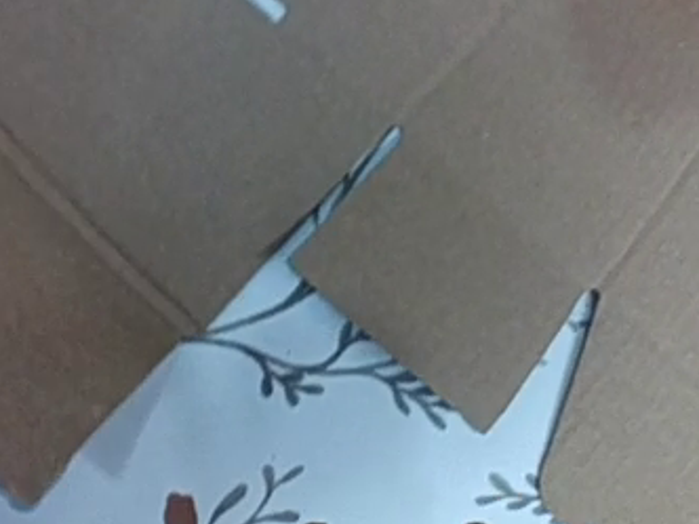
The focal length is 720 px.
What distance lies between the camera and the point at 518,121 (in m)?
0.162

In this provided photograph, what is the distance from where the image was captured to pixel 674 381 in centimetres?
16.6

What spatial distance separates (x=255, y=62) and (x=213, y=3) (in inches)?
0.68

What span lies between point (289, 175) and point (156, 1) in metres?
0.051

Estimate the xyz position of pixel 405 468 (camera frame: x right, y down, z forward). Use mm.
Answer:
(12, 46, 155)

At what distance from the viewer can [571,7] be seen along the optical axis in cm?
16.5

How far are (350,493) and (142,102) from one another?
0.317 ft

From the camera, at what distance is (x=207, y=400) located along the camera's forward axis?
150 millimetres

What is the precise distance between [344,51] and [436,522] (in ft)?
0.357

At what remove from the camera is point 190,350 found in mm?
150

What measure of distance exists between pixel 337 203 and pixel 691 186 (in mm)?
91

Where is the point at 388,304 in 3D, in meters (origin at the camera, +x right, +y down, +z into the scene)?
(0.008, 0.009, 0.156)

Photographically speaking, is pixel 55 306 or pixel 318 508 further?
pixel 318 508

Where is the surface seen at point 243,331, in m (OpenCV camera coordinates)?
(-0.023, 0.015, 0.151)

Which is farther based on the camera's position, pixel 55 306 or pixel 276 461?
pixel 276 461

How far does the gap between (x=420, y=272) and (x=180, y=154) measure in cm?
5.8

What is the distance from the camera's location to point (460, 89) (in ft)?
0.526

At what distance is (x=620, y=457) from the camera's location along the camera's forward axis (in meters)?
0.163

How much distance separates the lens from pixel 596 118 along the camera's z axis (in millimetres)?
165

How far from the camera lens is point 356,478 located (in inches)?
6.05

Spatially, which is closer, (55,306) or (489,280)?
(55,306)
